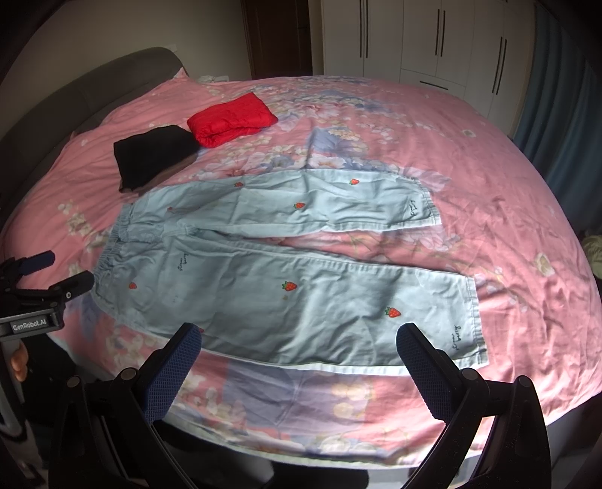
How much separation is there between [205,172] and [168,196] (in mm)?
112

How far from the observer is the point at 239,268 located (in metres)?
0.337

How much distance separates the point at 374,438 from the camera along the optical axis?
0.198m

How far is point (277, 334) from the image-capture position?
274mm

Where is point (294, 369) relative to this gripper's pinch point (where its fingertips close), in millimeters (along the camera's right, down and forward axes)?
(-8, 90, 115)

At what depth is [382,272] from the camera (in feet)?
1.031

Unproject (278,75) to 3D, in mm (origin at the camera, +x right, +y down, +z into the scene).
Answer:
(-305, -2598, 2540)

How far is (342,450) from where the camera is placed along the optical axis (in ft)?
0.654

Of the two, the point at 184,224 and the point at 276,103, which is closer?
the point at 184,224

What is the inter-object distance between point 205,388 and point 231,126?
2.045 feet

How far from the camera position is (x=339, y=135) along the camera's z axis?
54.8 centimetres

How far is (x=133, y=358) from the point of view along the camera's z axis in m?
0.256

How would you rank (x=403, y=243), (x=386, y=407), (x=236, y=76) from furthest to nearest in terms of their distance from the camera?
1. (x=236, y=76)
2. (x=403, y=243)
3. (x=386, y=407)

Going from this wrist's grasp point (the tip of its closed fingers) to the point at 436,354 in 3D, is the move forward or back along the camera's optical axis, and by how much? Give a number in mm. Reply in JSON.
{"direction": "back", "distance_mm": 55}

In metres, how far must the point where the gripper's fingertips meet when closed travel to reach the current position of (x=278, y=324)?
0.163

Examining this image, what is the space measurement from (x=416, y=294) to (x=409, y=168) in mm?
324

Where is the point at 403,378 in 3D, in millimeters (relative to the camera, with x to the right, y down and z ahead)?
(119, 139, 226)

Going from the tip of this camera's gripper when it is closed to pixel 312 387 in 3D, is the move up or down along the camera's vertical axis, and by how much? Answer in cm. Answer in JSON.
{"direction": "down", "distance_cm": 10.7}

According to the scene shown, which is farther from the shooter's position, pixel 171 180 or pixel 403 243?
pixel 171 180

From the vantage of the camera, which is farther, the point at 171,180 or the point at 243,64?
the point at 243,64

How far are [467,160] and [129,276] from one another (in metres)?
0.828

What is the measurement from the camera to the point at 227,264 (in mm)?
345

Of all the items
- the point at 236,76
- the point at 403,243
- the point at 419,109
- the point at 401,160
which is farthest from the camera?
the point at 236,76

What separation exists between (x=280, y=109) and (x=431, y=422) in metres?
0.887

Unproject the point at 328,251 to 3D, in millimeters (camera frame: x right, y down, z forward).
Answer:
(42, -11, 353)

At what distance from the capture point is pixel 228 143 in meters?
0.588

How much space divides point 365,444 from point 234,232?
0.363 metres
